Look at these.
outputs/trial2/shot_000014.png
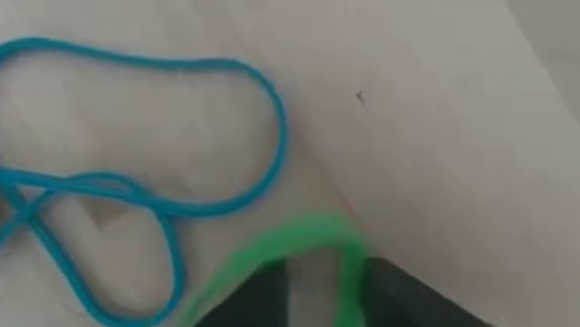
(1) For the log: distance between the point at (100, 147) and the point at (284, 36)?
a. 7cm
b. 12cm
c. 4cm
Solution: c. 4cm
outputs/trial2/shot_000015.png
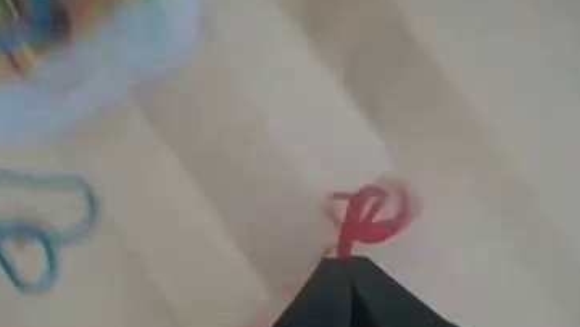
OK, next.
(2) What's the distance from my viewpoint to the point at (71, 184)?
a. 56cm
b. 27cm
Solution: b. 27cm
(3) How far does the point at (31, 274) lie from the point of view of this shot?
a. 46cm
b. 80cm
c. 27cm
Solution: c. 27cm
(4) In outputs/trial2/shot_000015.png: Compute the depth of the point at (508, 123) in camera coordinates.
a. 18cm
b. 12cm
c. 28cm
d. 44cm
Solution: c. 28cm
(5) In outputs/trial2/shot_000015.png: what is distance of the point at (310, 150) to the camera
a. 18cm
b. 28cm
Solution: b. 28cm
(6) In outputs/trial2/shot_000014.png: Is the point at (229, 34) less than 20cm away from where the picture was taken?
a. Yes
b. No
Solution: a. Yes
